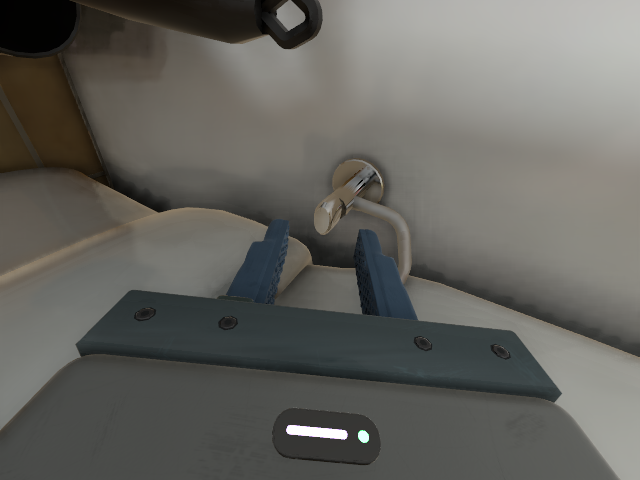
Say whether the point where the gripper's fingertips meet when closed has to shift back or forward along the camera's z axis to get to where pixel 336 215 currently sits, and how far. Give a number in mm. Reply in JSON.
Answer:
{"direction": "forward", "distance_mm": 30}

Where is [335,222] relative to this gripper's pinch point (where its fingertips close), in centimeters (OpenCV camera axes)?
(1.0, -1.2, 3.4)

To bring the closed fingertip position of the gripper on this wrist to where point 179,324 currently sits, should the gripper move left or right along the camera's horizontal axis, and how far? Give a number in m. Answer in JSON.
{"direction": "left", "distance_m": 0.036}

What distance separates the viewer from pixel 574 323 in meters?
0.217

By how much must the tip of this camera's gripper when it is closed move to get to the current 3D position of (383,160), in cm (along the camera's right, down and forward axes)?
(5.1, -6.4, 5.8)

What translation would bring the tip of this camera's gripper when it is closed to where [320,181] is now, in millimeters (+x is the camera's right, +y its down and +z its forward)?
(-1, -56, 98)

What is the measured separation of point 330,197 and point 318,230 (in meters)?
0.025

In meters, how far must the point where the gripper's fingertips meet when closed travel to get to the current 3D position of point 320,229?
0.033

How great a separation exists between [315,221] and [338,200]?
0.073ft

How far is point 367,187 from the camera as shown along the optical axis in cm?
23.5

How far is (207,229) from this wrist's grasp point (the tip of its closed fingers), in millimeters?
99

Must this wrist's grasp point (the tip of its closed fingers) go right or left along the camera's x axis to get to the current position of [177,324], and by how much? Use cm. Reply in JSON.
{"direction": "left", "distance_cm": 3.6}

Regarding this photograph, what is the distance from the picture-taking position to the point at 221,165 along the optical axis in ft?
1.033

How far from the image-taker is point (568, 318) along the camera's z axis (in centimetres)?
21.7

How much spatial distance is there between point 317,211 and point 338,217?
0.019 metres

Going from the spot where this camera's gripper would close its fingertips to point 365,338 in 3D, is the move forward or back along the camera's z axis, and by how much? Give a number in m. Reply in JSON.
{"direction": "back", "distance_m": 0.094}

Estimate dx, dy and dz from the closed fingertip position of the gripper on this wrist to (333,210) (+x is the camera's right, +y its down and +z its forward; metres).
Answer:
(0.008, -0.020, 0.024)

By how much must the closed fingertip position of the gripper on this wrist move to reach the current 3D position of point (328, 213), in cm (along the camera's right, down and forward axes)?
(0.4, -1.7, 2.2)

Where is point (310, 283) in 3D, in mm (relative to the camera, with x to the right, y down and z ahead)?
(-8, 38, 238)

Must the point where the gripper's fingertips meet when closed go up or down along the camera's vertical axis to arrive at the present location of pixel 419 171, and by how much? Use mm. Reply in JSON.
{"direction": "up", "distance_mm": 53}
